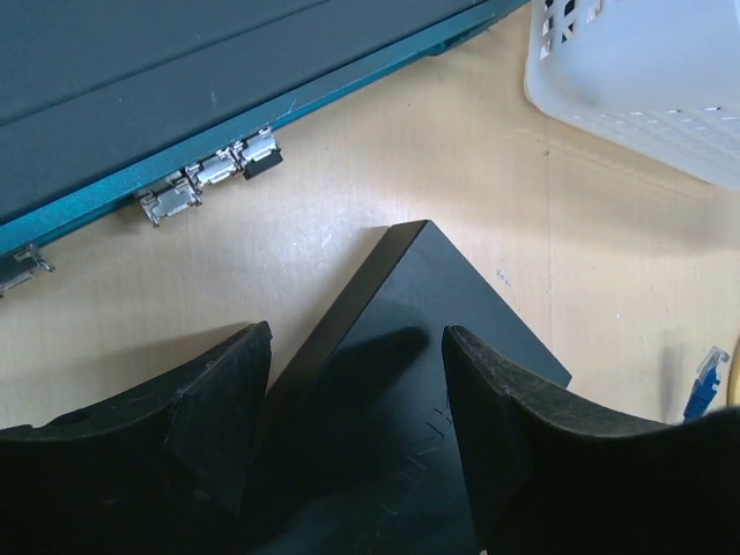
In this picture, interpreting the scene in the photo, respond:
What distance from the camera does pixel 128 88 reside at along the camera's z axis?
0.093 meters

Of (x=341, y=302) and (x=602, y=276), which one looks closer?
(x=341, y=302)

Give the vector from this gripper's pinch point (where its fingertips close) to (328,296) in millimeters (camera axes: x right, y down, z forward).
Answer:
(-10, -12, 14)

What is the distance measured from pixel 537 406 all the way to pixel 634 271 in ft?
0.693

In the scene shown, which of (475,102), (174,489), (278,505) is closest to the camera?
(174,489)

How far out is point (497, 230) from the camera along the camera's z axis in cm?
20.1

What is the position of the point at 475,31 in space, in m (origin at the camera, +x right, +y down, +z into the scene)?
(0.039, -0.097, 0.173)

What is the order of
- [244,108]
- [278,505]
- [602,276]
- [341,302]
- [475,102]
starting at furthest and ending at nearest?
[602,276] → [475,102] → [341,302] → [278,505] → [244,108]

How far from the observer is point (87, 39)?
0.294ft

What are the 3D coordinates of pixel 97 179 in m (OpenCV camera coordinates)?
(-0.057, -0.022, 0.093)

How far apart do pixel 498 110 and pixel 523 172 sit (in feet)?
0.099

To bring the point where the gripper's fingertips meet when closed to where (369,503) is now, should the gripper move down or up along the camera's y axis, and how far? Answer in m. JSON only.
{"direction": "down", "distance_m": 0.054}

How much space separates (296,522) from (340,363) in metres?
0.048

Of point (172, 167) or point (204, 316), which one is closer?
point (172, 167)

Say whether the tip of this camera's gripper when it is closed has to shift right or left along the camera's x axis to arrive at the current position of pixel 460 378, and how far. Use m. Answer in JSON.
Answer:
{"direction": "right", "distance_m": 0.030}

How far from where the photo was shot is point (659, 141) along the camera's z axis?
20.1 centimetres

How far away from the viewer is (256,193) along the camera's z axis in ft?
0.489

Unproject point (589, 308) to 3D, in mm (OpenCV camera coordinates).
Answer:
(112, 12, 234)

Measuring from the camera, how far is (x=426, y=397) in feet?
0.504

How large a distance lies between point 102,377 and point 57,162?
0.067m

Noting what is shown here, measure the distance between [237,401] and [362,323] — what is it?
44mm

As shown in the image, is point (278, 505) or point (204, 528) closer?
point (204, 528)

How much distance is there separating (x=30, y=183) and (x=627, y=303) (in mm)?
266

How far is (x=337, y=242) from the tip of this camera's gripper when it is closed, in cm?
3.5

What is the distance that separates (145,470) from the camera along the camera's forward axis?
0.235ft

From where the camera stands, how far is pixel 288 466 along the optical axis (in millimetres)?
130

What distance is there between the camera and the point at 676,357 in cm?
27.6
